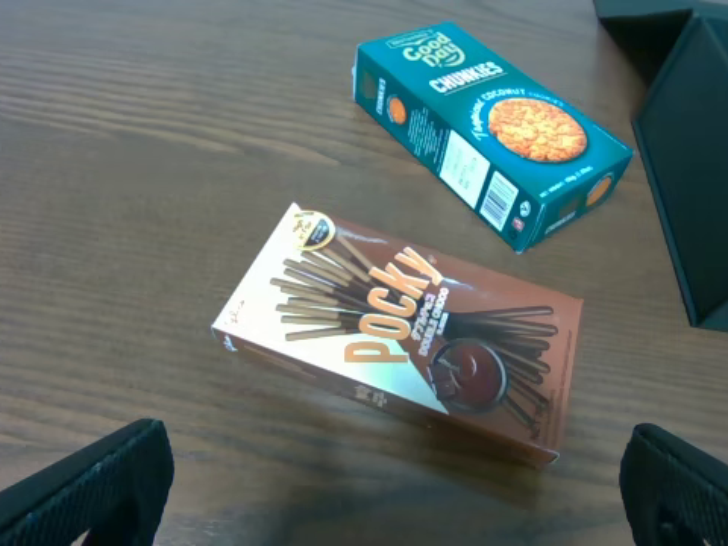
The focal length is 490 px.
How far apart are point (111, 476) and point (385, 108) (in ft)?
0.899

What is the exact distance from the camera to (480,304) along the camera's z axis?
0.216 metres

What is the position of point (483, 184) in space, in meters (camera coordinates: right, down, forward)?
(0.065, -0.049, 0.267)

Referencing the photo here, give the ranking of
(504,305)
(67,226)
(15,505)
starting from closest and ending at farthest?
(15,505) < (504,305) < (67,226)

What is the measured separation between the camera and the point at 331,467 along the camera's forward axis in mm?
195

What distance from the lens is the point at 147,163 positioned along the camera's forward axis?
0.959 ft

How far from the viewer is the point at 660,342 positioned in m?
0.237

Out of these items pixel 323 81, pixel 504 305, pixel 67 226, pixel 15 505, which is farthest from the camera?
pixel 323 81

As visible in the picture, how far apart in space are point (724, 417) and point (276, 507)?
20.2cm

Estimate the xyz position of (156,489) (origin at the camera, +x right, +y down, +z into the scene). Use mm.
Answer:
(-39, 41, 94)

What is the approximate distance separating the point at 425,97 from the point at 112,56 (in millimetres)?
230

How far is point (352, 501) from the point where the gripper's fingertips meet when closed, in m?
0.108

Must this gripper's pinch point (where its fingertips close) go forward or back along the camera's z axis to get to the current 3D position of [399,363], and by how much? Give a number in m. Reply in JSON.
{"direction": "forward", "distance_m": 0.104}

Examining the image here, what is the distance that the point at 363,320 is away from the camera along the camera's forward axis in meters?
0.209

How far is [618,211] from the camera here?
0.956ft

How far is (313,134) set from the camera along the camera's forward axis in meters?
0.317

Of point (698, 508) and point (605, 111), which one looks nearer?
point (698, 508)

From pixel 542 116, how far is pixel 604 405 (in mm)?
161

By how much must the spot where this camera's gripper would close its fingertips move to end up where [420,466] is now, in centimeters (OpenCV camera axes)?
(1.8, 4.4, 10.2)

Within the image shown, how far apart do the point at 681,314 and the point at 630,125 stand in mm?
166

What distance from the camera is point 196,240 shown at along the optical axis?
260 millimetres

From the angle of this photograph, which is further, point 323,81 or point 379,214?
point 323,81

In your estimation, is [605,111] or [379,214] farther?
[605,111]

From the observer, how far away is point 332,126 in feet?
1.058

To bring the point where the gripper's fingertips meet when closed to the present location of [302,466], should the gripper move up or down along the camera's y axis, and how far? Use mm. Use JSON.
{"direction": "down", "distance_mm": 42}

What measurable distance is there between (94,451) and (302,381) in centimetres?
13.9

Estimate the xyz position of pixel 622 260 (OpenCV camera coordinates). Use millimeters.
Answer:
(146, -7, 268)
